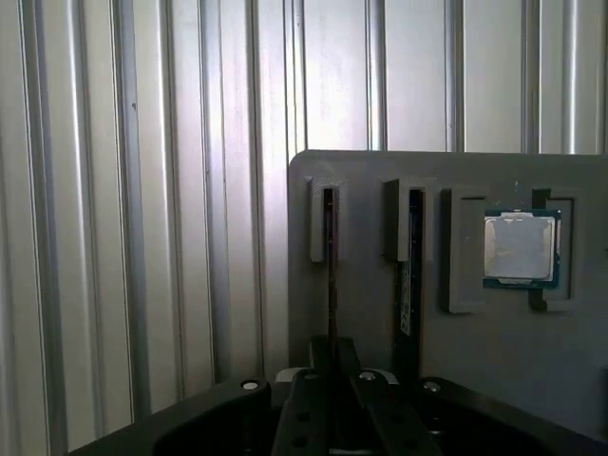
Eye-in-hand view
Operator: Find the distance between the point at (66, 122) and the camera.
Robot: 17.0 cm
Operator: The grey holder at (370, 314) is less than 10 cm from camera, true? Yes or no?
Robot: no
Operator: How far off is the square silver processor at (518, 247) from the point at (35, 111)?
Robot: 22.9 cm
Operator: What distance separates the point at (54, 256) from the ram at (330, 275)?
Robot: 12.8 cm
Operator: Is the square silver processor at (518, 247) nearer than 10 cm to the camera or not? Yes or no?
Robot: no
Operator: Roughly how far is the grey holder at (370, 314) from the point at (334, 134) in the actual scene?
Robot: 8.6 cm
